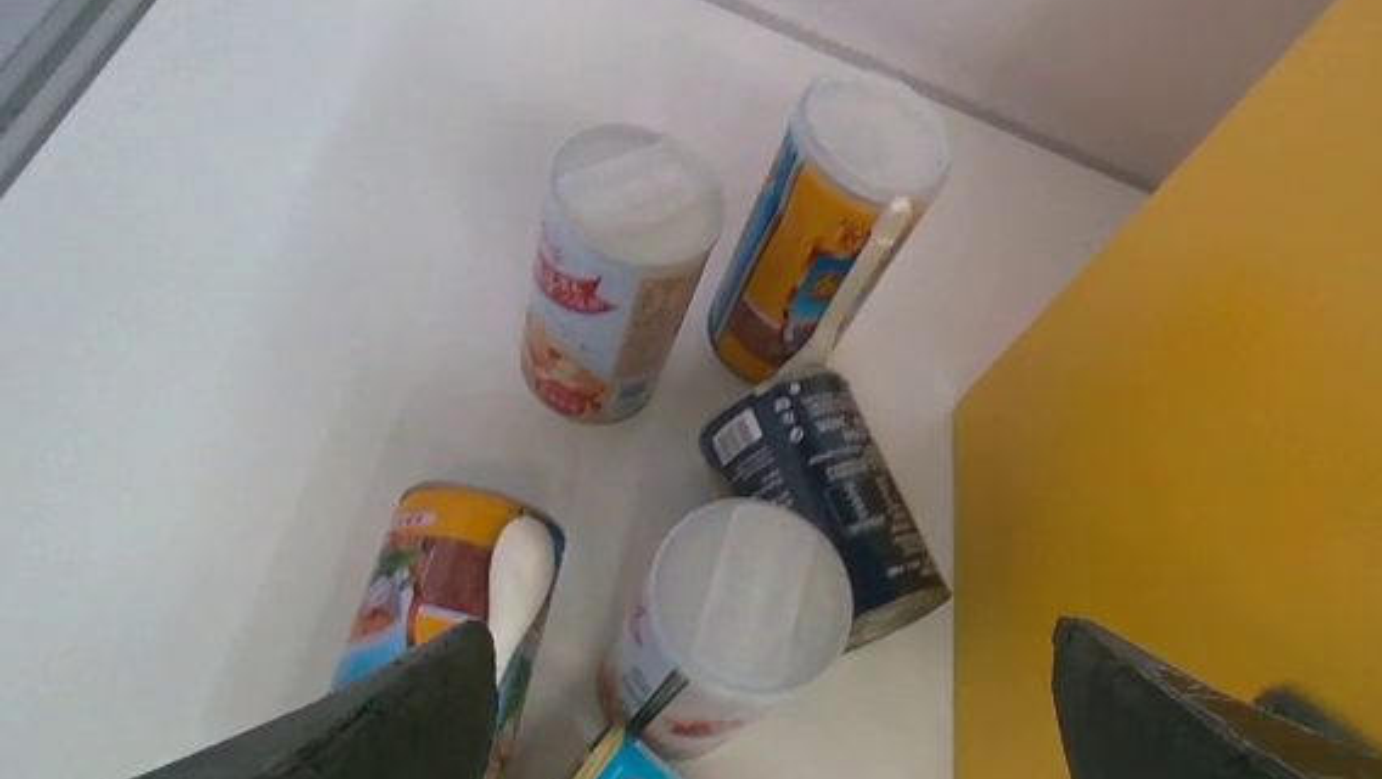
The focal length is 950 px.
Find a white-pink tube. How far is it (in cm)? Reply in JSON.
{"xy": [621, 271], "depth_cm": 34.1}
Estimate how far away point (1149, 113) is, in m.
0.635
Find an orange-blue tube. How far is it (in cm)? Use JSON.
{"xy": [828, 222], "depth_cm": 37.3}
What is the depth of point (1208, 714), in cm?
10.2
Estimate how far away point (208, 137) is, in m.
0.438
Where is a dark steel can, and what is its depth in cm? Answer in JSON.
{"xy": [828, 502], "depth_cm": 37.8}
